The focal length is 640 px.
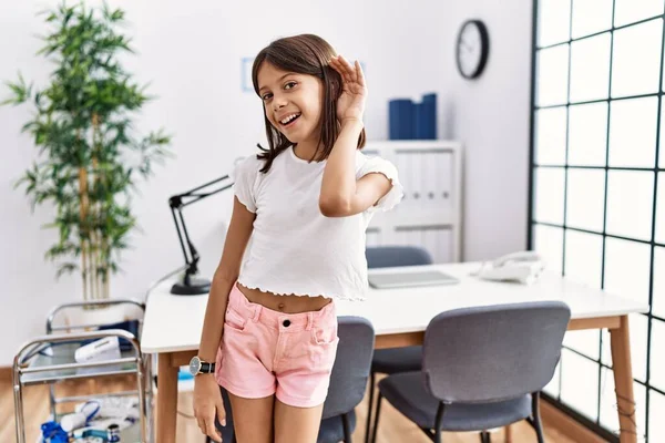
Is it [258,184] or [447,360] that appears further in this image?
[447,360]

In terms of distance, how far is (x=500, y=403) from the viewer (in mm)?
2043

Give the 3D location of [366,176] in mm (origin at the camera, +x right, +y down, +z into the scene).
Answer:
(69, -91, 1309)

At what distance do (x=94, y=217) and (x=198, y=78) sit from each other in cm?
101

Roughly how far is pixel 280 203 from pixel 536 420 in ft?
4.17

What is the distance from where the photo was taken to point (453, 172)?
12.6ft

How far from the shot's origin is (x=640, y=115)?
2.46 metres

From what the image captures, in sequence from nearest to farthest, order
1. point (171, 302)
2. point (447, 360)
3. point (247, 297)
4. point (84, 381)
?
point (247, 297) → point (447, 360) → point (171, 302) → point (84, 381)

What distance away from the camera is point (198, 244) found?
3.90 metres

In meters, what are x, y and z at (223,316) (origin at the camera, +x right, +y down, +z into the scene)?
(-0.23, 0.20, 1.38)

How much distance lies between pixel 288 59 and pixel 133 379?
292 cm

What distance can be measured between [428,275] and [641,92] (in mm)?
1063

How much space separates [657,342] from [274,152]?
71.5 inches

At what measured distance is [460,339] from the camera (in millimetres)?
1839

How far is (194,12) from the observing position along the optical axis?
3.77 meters

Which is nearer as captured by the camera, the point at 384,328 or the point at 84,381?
the point at 384,328

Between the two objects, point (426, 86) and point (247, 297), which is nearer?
point (247, 297)

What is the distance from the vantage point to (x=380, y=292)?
7.58 feet

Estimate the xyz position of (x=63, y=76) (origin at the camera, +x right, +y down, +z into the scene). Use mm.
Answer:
(-1413, -761, 3391)

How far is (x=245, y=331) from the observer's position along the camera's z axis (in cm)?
132

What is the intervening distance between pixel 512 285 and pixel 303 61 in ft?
4.79

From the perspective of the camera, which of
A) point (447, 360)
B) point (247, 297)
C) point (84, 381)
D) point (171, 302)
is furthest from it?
point (84, 381)

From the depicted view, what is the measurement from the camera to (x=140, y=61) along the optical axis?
3.74m
